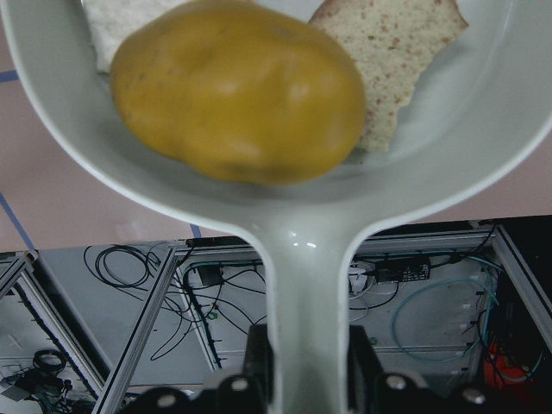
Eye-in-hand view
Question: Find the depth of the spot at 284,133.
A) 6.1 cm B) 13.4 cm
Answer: B)

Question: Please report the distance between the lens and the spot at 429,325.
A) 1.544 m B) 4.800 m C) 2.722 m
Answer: A)

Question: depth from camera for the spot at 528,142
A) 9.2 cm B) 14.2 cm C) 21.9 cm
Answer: B)

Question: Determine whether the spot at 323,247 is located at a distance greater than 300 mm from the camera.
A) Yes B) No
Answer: B)

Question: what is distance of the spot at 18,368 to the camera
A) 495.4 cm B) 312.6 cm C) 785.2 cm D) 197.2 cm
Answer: D)

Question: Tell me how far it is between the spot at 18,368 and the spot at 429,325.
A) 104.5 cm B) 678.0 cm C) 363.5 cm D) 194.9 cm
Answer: D)

